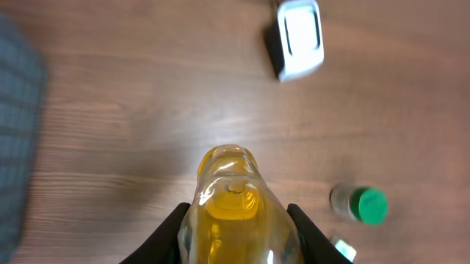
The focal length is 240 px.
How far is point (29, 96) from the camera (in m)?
0.322
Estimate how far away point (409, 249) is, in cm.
55.2
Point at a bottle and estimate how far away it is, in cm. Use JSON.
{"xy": [360, 202], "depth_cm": 43.1}
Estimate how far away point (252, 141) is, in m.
0.478
